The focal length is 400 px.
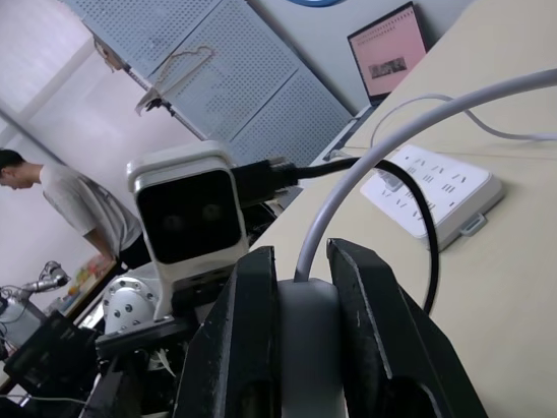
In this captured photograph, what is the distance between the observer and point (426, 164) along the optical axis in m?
0.433

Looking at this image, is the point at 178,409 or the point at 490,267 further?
the point at 490,267

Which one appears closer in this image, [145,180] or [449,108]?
[449,108]

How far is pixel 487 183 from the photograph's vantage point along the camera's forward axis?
0.361 metres

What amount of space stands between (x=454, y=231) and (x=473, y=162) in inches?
3.94

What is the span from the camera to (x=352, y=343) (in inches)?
3.02

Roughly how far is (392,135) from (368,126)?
0.658 metres

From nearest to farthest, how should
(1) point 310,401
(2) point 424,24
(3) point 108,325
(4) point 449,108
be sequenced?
1. (1) point 310,401
2. (4) point 449,108
3. (3) point 108,325
4. (2) point 424,24

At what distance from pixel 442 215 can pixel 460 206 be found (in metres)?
0.017

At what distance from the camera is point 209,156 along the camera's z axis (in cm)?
17.0

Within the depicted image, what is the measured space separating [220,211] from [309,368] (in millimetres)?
102

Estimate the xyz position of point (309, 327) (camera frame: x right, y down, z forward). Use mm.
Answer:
(6, 24, 81)

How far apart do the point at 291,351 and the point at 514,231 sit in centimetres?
30.8

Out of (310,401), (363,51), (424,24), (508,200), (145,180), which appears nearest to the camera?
(310,401)

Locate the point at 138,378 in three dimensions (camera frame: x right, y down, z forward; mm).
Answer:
(-58, 71, 162)

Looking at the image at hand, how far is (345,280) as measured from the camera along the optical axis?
0.084 metres

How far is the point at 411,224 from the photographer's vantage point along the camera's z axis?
0.394m

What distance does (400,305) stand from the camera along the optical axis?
70 mm

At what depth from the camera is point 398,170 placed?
0.697 ft

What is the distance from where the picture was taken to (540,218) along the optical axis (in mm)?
316

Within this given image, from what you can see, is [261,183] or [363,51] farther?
[363,51]

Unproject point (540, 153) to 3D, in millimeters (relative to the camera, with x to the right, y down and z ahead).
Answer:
(233, -50, 365)
